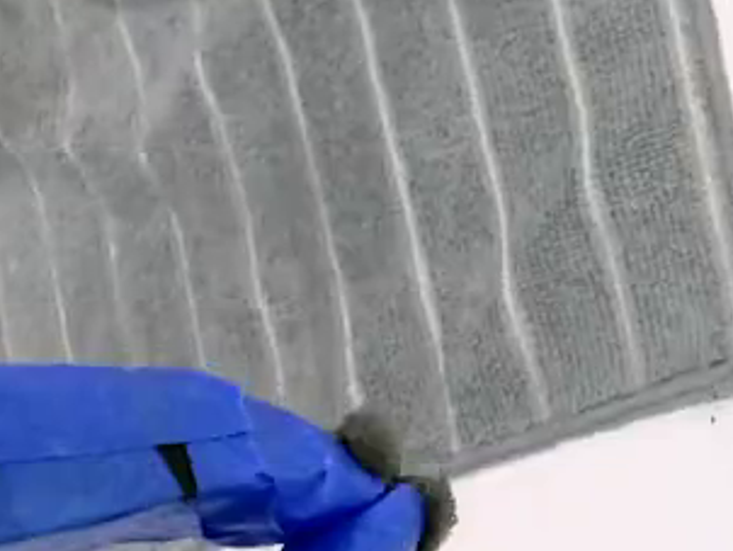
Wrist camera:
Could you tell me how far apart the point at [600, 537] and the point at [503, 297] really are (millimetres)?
61
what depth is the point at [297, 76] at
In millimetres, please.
302
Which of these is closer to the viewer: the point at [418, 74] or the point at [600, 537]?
point at [600, 537]
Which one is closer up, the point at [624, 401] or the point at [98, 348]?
point at [624, 401]
